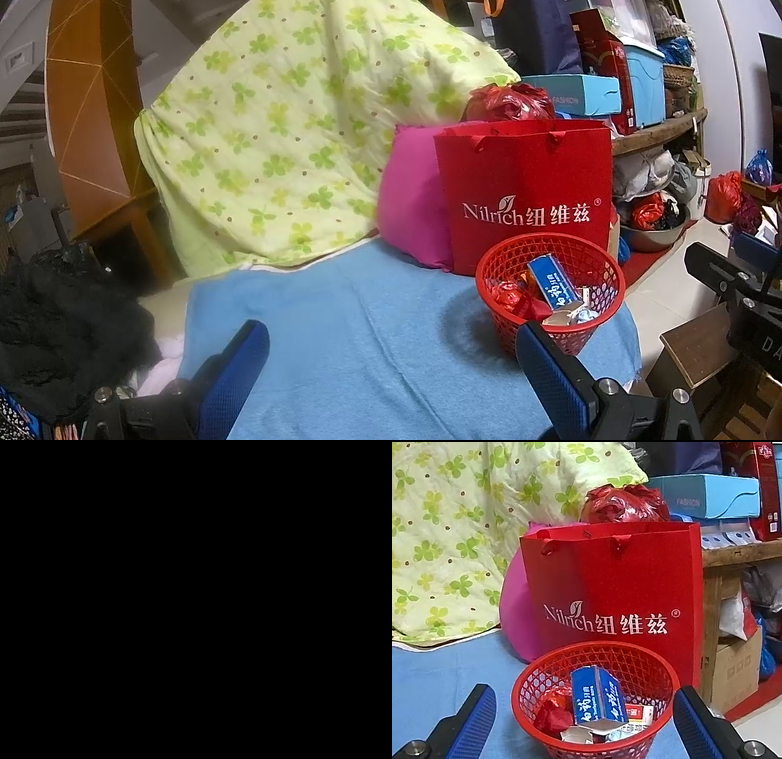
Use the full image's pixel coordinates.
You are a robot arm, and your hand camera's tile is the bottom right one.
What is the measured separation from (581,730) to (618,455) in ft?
2.54

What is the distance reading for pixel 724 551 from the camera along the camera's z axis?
0.68 metres

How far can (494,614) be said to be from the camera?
1.15 m

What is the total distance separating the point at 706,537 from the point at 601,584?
0.38m

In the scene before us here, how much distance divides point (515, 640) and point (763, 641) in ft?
3.35

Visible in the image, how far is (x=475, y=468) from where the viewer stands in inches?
45.20

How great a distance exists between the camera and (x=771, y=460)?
70.1cm

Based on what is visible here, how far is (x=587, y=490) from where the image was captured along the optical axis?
785 mm

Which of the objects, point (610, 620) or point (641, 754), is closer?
point (641, 754)

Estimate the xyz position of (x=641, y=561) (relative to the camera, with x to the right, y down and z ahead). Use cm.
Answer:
(8.3, -6.0, 44.7)

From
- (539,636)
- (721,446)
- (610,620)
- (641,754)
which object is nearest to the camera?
(641,754)

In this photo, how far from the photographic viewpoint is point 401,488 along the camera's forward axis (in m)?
1.06

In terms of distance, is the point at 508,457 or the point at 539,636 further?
the point at 508,457

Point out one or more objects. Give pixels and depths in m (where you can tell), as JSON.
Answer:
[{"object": "blue carton", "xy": [599, 697], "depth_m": 0.384}, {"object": "blue towel", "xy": [393, 701], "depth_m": 0.635}, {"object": "crumpled red wrapper", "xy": [553, 714], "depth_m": 0.365}, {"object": "red mesh basket", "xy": [595, 755]}, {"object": "red paper bag", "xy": [616, 600], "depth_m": 0.489}, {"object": "green clover quilt", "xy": [451, 494], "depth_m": 1.139}]

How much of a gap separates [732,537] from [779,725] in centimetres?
74.2

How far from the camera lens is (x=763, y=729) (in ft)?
2.90

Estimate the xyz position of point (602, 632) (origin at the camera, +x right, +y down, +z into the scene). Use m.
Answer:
(0.028, 0.058, 0.528)

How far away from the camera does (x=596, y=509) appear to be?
26.19 inches
